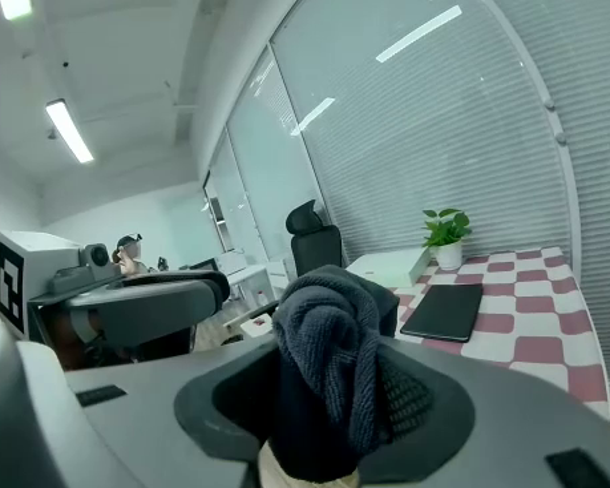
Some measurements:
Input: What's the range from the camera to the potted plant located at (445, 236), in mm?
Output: 570 mm, roughly.
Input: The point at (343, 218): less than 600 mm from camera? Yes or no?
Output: no
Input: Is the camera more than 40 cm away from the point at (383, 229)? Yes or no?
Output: yes
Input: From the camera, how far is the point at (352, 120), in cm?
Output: Roughly 84.4 cm.
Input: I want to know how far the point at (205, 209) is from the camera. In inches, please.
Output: Maybe 148.2 in.
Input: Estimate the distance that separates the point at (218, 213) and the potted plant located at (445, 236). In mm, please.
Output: Best guess: 3831 mm.
